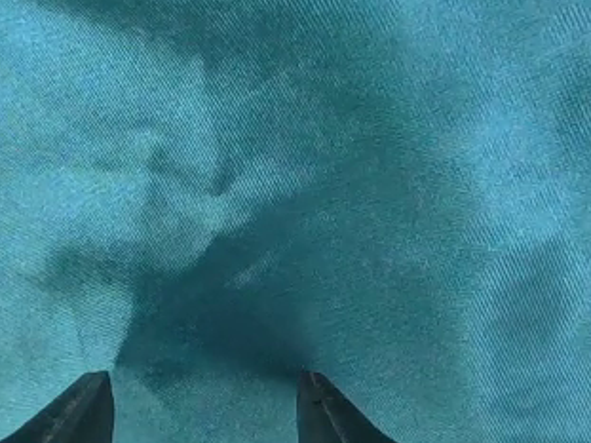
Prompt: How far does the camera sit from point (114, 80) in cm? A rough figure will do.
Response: 14cm

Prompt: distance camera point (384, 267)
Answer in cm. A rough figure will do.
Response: 14cm

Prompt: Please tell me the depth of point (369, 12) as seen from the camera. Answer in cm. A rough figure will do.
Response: 13cm

